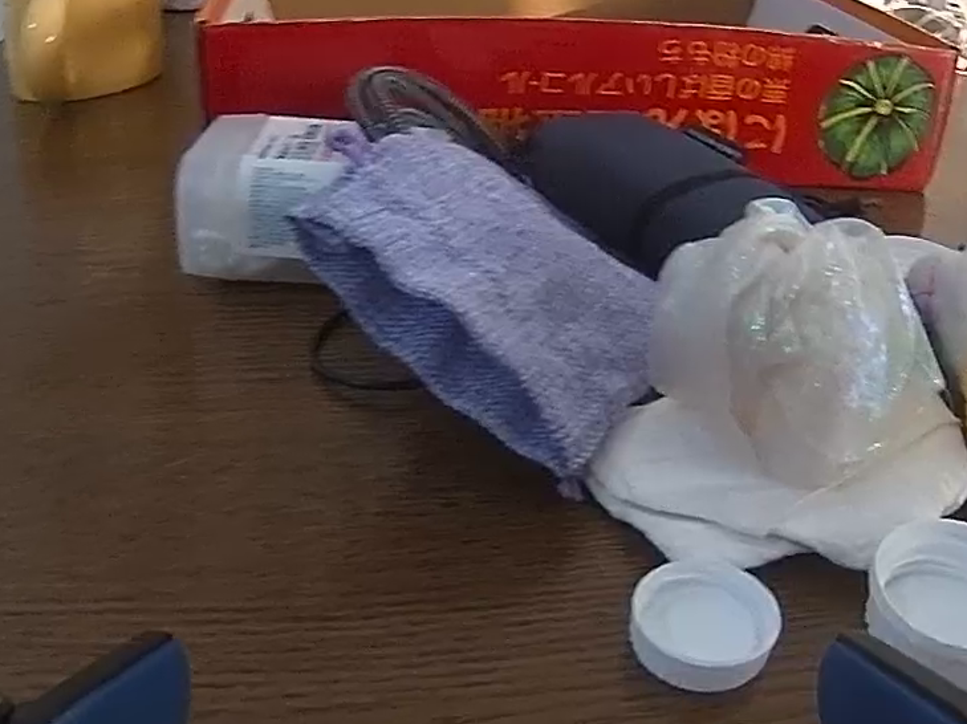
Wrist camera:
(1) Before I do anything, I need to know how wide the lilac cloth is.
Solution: 8.8 cm
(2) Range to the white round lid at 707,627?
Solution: 18.9 cm
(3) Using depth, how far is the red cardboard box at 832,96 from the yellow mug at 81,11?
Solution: 38.3 cm
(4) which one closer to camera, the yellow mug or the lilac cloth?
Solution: The lilac cloth
